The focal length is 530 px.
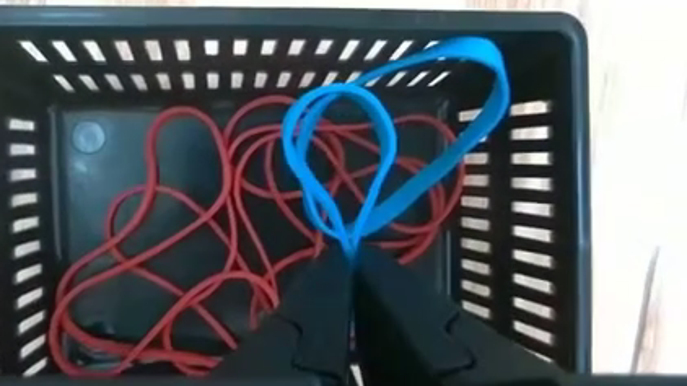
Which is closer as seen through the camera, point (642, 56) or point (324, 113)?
point (324, 113)

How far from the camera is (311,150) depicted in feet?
0.558

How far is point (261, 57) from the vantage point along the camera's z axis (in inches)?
5.14

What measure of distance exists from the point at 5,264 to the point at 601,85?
20.2 cm

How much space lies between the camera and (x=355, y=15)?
11.9 centimetres

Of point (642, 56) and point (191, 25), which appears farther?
point (642, 56)

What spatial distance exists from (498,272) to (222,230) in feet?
0.281

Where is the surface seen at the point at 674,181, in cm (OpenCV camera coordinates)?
(12.5, -0.4, 20.8)

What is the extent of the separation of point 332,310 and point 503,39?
87mm

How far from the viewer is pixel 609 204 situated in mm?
202

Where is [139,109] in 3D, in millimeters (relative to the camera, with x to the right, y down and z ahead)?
(-63, -26, 158)

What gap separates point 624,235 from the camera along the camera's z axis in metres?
0.204

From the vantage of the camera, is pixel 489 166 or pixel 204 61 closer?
pixel 204 61

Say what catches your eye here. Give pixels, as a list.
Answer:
- blue rubber band (388, 145)

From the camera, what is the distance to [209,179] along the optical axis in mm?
164

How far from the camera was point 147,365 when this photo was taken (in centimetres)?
15.9

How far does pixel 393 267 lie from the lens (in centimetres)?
9.5

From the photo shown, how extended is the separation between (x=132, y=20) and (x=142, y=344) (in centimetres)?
9.8
